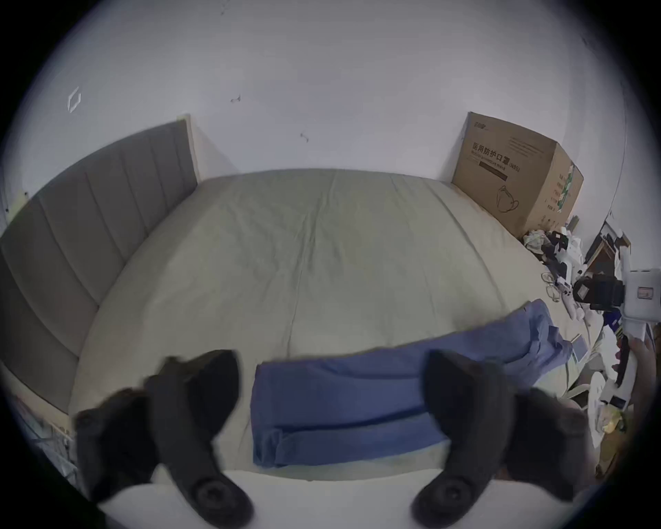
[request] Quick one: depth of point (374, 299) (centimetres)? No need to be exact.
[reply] roughly 35 cm
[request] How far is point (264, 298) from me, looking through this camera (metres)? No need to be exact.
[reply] roughly 0.34 m
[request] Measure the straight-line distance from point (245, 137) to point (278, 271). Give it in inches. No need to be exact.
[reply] roughly 32 in
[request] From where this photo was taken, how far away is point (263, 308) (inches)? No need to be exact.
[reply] roughly 13 in
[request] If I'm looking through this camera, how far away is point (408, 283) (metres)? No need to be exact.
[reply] roughly 0.38 m
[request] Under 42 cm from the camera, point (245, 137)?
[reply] no
